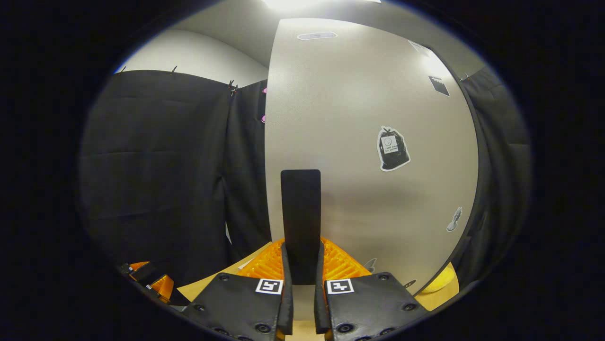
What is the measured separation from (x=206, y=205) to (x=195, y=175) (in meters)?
0.276

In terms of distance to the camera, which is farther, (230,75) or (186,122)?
(230,75)

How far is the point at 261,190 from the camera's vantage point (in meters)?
0.876

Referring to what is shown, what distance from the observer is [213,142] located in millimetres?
956

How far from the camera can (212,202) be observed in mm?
944

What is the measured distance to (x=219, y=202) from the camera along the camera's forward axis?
942mm

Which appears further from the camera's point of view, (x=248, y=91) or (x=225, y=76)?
(x=225, y=76)

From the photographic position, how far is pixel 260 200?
2.886 feet

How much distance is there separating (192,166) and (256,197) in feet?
2.008

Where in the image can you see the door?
(359, 105)

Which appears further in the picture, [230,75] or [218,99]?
[230,75]

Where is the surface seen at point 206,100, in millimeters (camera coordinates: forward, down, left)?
(920, -648, 779)

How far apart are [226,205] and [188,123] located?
789 mm

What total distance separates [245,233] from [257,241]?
0.356 ft

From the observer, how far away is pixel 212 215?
3.100 feet

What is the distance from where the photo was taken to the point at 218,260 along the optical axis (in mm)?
920

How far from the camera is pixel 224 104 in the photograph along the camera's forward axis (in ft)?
3.110

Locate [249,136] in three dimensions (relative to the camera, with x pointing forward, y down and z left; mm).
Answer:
(913, -252, 344)
